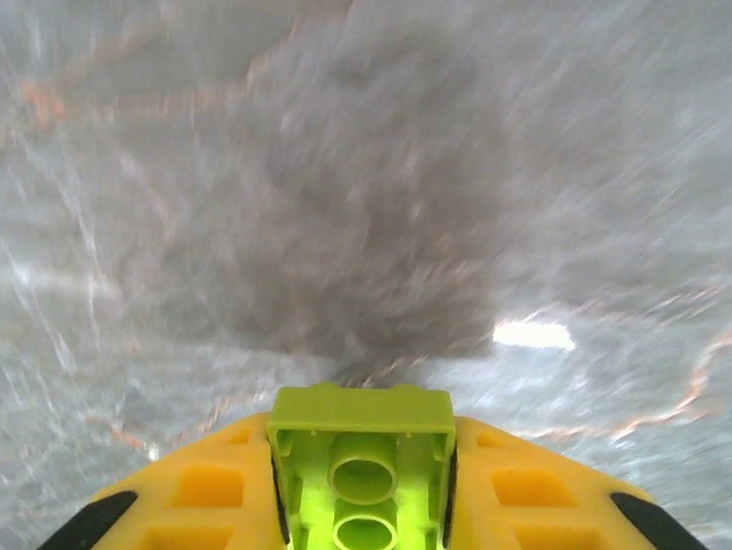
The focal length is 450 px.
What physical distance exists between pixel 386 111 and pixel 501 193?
30 millimetres

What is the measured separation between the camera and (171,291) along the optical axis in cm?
11.2

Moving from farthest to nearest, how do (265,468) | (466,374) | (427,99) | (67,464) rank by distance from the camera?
1. (67,464)
2. (466,374)
3. (427,99)
4. (265,468)

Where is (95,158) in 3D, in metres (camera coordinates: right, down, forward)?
(-0.060, -0.026, 0.101)

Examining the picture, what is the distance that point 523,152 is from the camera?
0.094 metres

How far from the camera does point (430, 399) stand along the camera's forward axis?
0.269 feet

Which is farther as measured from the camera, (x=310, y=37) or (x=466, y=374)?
(x=466, y=374)

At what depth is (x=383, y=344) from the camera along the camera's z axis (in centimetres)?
11.2

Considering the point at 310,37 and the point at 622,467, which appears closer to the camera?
the point at 310,37

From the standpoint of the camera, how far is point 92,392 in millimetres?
125

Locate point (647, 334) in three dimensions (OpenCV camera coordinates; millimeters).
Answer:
(67, 14, 106)

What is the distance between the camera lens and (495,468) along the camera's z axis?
70 millimetres

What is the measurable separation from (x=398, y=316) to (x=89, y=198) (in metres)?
0.077

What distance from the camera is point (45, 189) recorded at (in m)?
0.105

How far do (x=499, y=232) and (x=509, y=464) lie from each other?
5.0 cm

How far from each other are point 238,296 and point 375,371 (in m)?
0.039

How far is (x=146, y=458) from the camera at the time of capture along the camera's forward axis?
0.432 feet

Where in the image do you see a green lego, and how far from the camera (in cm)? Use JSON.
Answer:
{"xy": [361, 432], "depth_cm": 8.1}
